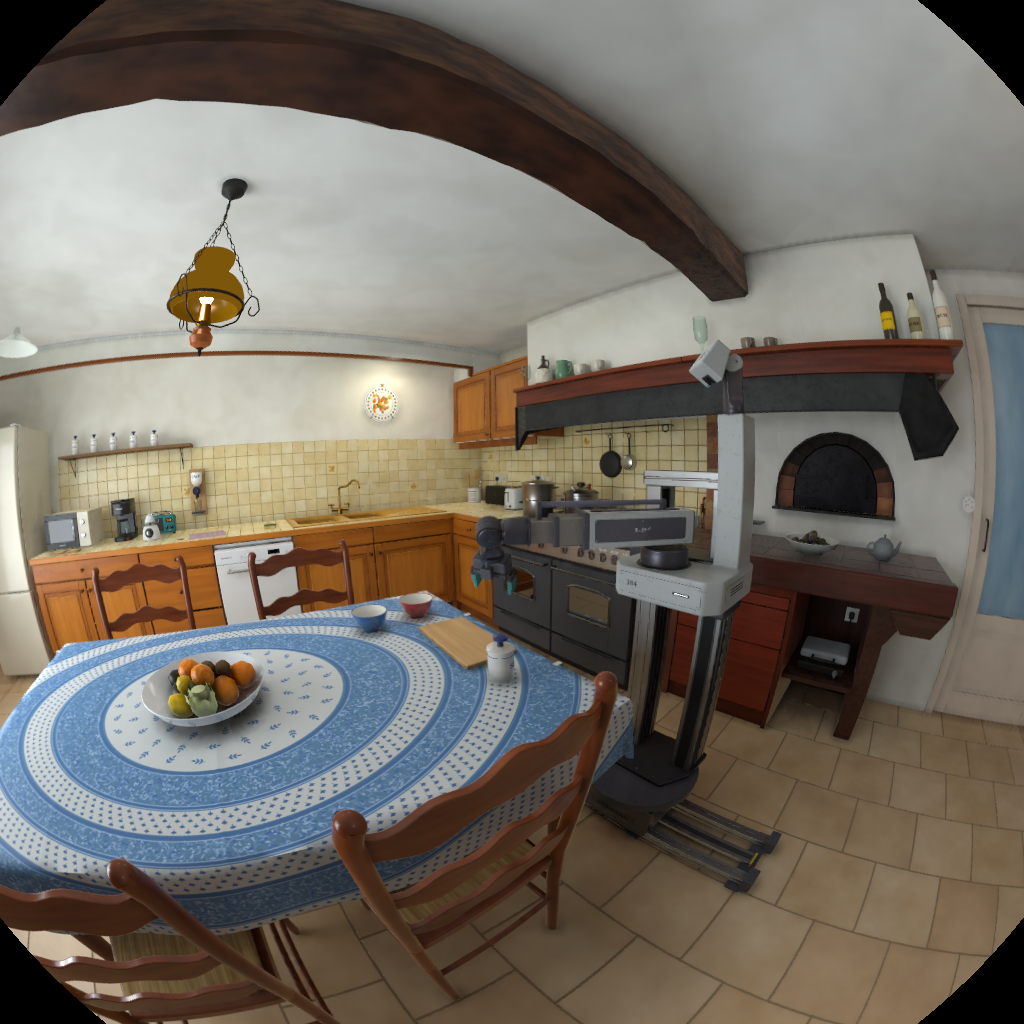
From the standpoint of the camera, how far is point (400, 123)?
24.35 inches

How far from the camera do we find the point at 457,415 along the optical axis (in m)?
4.03

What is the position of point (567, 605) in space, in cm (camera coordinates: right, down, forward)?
(34.2, 57.6, 236.2)

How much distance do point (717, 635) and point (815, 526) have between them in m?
1.41

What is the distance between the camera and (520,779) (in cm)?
42.1

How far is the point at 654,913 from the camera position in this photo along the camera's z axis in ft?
2.31

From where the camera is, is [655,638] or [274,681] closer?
[274,681]

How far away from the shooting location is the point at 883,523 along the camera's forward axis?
57.95 inches

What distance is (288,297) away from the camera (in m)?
2.03

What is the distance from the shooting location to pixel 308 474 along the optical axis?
10.519 ft

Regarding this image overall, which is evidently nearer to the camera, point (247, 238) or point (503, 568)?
point (503, 568)

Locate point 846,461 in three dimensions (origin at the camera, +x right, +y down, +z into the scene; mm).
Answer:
(1871, -282, 1632)

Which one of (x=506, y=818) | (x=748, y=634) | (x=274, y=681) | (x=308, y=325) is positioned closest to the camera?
(x=506, y=818)

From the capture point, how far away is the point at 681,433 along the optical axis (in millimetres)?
2483

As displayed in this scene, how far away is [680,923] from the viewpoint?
64.2 cm

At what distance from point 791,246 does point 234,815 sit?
284.9 centimetres

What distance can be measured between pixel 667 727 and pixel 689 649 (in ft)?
1.46

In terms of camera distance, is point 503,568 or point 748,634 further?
point 748,634

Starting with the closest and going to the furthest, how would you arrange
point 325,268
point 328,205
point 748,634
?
point 328,205
point 748,634
point 325,268

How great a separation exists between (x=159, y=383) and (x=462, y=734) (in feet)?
11.68

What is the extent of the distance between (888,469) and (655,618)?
5.452 ft

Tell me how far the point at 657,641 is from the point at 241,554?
101.93 inches

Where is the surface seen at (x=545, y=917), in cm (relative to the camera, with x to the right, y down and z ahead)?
(10.3, 125.0, 74.7)
